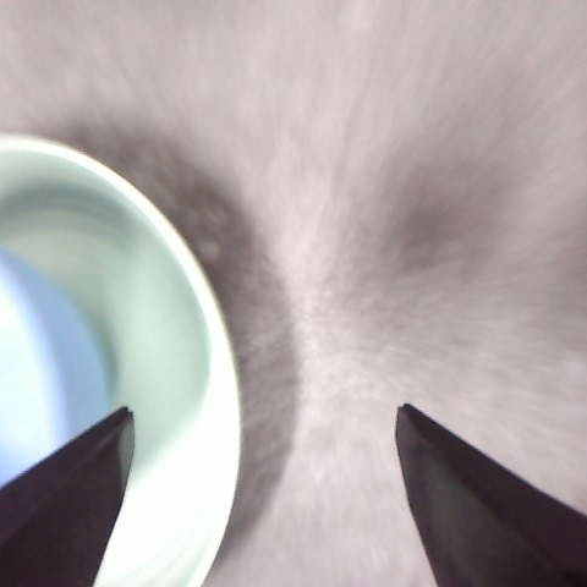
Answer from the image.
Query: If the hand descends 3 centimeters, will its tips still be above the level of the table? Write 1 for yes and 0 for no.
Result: 1
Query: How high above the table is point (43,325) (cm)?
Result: 4.4 centimeters
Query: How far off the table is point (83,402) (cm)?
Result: 3.2 centimeters
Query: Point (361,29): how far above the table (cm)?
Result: 0.0 centimeters
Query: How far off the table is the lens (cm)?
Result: 17.2 centimeters
